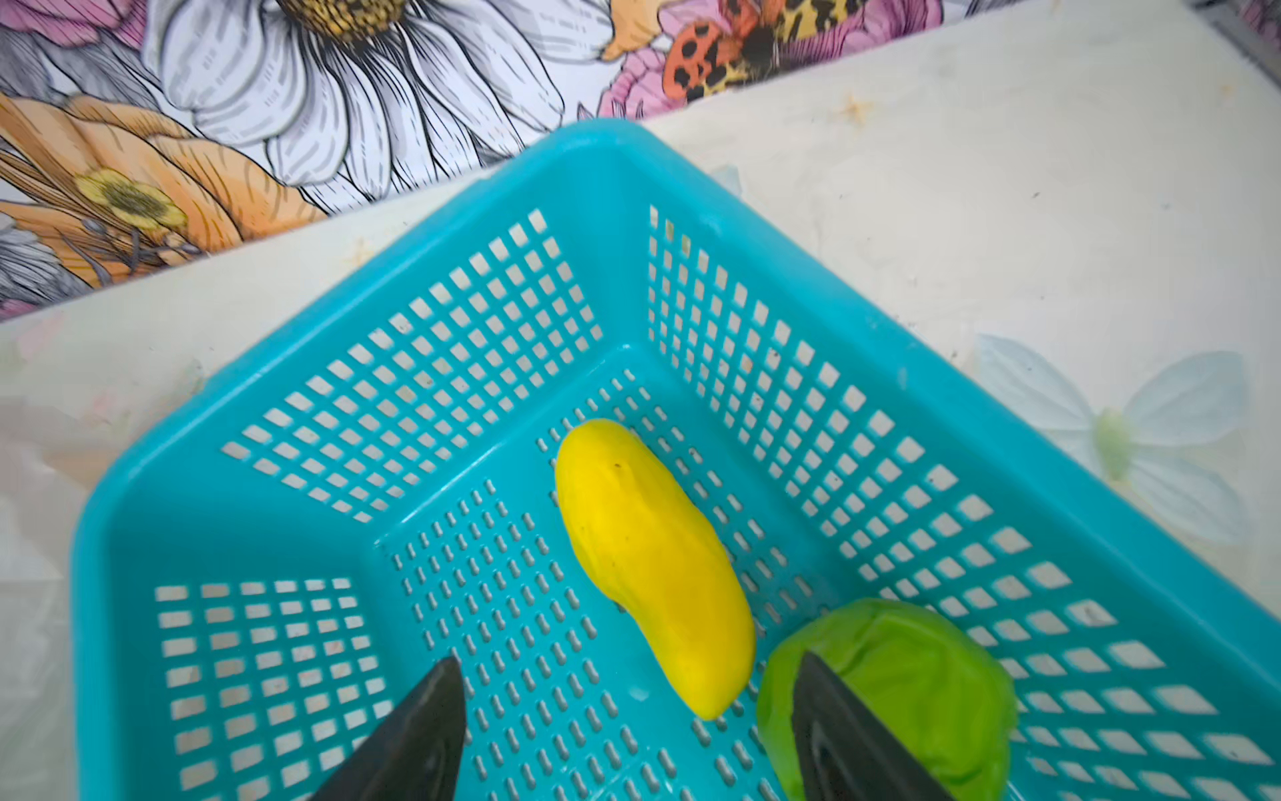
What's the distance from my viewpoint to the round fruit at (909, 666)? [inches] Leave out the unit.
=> 5.4
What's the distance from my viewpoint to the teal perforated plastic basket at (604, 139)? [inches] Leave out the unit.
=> 7.2
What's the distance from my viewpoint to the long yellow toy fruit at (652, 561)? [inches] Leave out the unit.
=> 6.6
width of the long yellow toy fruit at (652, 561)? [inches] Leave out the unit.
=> 1.9
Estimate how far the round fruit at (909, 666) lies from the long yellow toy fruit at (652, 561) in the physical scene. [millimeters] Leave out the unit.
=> 86
